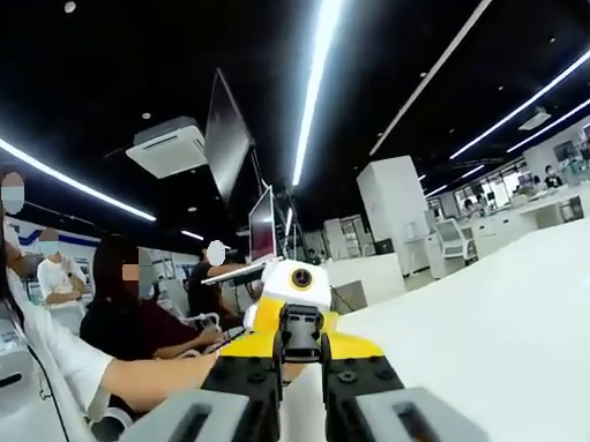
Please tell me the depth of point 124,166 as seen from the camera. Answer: 2.86 m
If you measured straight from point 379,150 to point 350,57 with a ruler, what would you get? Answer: 2.65 m
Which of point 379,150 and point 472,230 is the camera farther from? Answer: point 379,150
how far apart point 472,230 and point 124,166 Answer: 4.81 m
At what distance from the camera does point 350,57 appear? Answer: 2.16 m
